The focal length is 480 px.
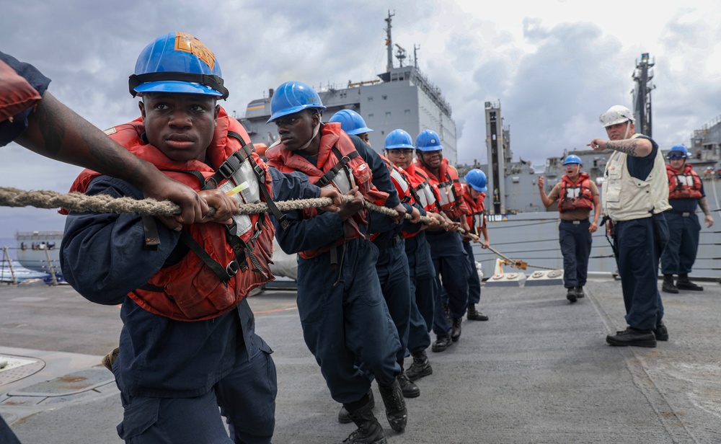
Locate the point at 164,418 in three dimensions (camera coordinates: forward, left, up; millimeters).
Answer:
(1531, 622, -622)

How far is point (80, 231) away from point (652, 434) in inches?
116

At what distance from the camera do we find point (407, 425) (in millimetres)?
3139

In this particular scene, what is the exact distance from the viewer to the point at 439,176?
559cm

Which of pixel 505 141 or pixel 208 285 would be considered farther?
pixel 505 141

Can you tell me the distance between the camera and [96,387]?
13.8 feet

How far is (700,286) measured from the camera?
760 centimetres

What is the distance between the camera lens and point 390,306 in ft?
11.9

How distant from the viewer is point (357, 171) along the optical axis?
9.89 feet

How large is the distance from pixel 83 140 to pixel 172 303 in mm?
584

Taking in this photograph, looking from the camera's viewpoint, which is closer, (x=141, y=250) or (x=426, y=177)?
(x=141, y=250)

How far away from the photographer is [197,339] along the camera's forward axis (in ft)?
5.28

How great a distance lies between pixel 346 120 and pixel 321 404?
7.87 ft

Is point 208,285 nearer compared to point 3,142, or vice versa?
point 3,142

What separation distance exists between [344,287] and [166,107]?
1662 millimetres

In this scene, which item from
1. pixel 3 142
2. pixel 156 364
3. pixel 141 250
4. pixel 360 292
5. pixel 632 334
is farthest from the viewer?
pixel 632 334

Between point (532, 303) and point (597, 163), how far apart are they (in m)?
26.6

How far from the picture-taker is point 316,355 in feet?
9.84

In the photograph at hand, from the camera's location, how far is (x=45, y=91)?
104cm

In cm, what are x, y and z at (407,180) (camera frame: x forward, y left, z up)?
(472, -46, 40)

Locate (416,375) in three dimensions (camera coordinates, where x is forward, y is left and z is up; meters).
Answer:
(4.10, -0.47, -1.30)

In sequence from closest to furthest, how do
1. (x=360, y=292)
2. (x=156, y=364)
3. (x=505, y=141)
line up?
(x=156, y=364)
(x=360, y=292)
(x=505, y=141)

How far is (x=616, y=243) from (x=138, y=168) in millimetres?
4591
